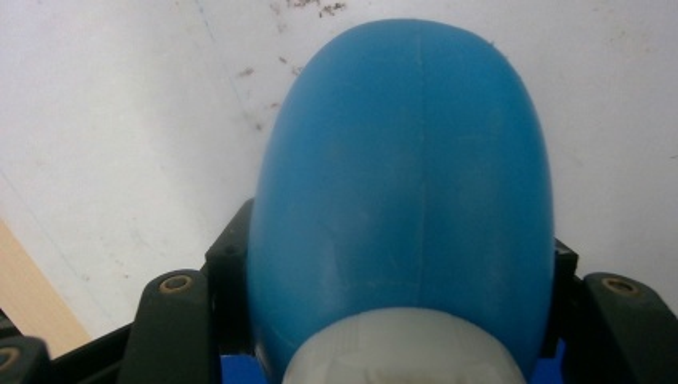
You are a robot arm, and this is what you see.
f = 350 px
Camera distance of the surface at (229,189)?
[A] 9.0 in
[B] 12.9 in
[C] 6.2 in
A

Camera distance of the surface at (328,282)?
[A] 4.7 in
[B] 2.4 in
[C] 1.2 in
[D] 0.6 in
B

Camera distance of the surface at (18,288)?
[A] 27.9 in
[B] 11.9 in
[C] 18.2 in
B

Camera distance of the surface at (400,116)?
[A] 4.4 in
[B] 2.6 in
B

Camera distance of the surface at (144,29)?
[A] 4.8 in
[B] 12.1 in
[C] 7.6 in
C

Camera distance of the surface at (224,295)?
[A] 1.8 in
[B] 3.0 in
B

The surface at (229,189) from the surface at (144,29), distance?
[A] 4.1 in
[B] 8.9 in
A

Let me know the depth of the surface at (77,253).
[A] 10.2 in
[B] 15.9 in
A

